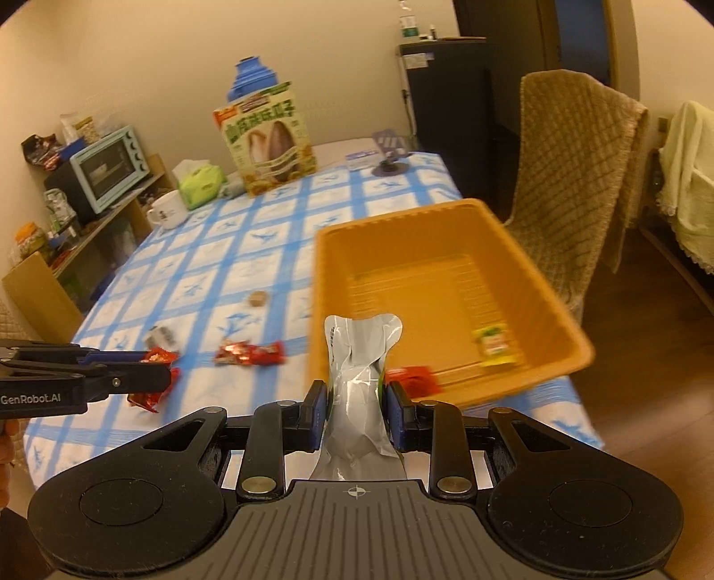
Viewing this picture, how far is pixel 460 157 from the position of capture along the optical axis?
3.538ft

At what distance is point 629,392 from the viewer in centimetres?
89.1

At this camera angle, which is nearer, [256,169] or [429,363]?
[429,363]

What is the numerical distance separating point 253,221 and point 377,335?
1.919 ft

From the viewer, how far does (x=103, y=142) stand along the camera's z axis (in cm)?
103.8

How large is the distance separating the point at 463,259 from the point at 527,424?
36.5 cm

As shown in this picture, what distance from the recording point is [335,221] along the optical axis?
571 mm

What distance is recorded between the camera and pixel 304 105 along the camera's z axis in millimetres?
1239

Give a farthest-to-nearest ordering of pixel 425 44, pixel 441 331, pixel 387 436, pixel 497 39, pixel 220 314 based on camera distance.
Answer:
pixel 497 39 > pixel 425 44 > pixel 220 314 > pixel 441 331 > pixel 387 436

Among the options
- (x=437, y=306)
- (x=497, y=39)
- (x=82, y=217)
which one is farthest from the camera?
(x=497, y=39)

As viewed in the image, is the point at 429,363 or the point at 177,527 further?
the point at 429,363

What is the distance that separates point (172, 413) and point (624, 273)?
1.869 meters

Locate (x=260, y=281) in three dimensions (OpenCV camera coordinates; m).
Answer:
(-0.143, -0.041, 0.485)

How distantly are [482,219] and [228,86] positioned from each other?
137.4 centimetres

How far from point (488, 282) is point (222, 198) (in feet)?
2.501

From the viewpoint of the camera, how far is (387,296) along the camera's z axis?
39.7 cm

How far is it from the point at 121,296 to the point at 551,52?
9.872ft

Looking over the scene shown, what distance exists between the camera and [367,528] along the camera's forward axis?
0.154ft

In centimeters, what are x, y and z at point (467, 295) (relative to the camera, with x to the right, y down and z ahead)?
(12.8, -1.5, 36.9)

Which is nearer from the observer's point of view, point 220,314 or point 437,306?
point 437,306

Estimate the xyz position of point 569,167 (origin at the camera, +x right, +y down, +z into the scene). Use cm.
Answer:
(53.5, -35.3, 66.0)

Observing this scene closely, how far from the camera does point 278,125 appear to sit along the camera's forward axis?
693mm

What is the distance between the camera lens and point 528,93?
702 millimetres
